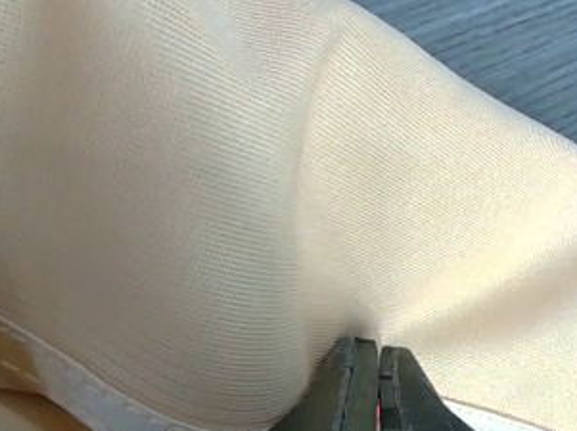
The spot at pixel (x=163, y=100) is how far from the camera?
I'd estimate 11.0 centimetres.
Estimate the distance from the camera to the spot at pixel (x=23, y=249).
Maybe 10.9 centimetres.
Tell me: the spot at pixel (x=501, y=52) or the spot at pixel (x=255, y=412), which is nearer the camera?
Going with the spot at pixel (x=255, y=412).
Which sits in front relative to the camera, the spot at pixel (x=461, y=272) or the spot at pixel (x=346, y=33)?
It's the spot at pixel (x=346, y=33).
